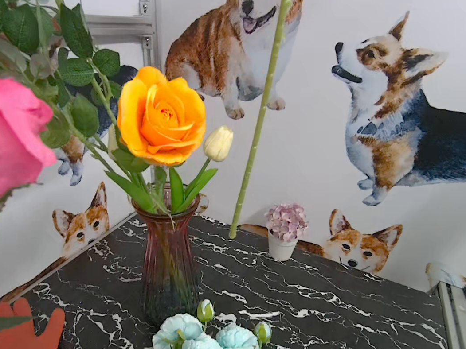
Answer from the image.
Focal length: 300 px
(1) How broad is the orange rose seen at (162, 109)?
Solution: Around 7.1 cm, I'd say.
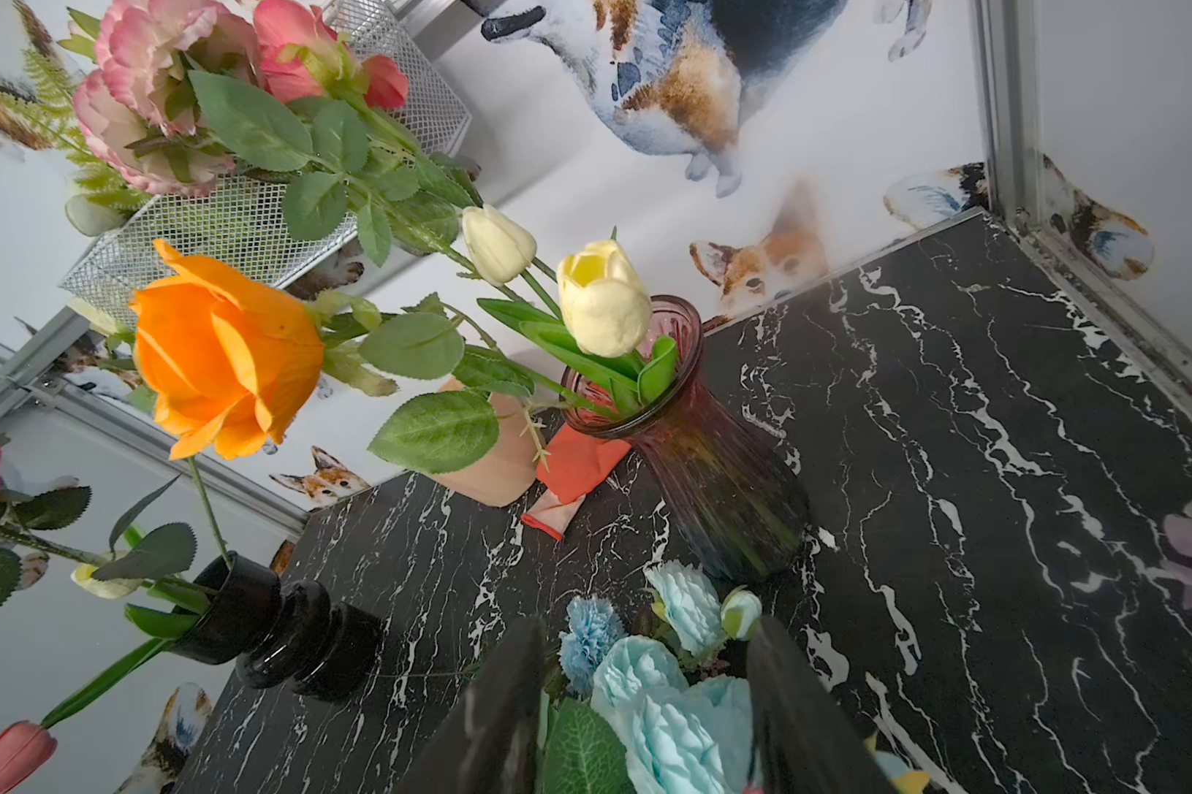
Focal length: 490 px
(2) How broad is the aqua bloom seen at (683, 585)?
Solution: Around 4.0 cm, I'd say.
